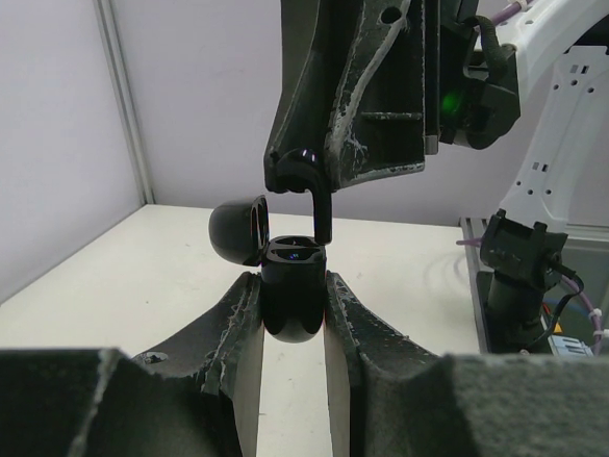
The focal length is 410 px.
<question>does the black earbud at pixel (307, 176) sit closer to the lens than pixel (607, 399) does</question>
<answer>nope</answer>
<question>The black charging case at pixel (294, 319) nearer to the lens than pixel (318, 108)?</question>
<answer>yep</answer>
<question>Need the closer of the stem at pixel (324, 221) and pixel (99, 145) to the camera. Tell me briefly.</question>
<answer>It's the stem at pixel (324, 221).</answer>
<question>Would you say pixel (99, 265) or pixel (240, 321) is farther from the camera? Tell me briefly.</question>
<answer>Pixel (99, 265) is further.</answer>
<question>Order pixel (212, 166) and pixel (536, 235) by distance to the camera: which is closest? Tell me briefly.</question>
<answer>Pixel (536, 235) is nearer.</answer>
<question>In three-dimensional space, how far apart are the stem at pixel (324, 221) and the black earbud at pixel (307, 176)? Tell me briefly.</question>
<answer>Roughly 1.5 cm in a straight line.</answer>
